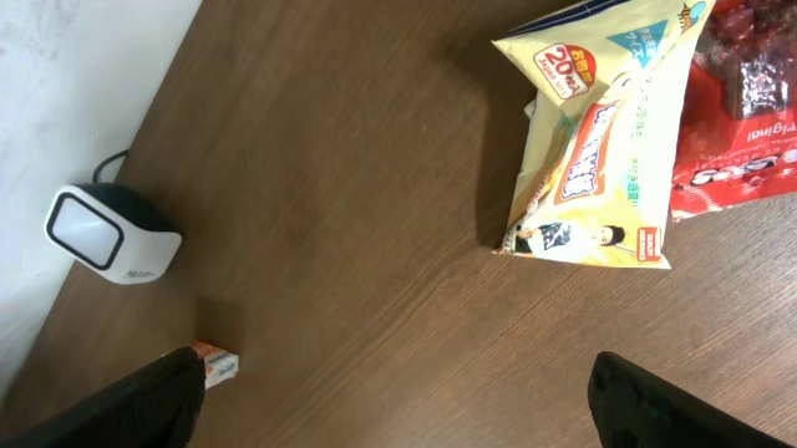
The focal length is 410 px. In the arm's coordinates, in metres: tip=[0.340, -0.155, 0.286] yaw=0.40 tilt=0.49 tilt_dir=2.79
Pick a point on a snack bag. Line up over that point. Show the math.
Snack bag: at (602, 55)
Spot straight below the gripper: (508, 237)
Error right in the picture ≈ 0.057 m
Error up in the picture ≈ 0.121 m
Picture right, in the arm's axes = (cos(yaw), sin(yaw)) = (cos(0.40), sin(0.40)) = (0.921, 0.389)
Picture up, in the arm's axes = (-sin(yaw), cos(yaw)) = (-0.389, 0.921)
Move = error right × picture right + error up × picture up = 0.057 × (0.921, 0.389) + 0.121 × (-0.389, 0.921) = (0.005, 0.134) m
Goal = tip + move = (0.340, -0.155) + (0.005, 0.134) = (0.345, -0.021) m
Length of the move = √(0.005² + 0.134²) = 0.134 m
Lined up already (within 0.02 m)? 0.134 ≥ 0.02, so no
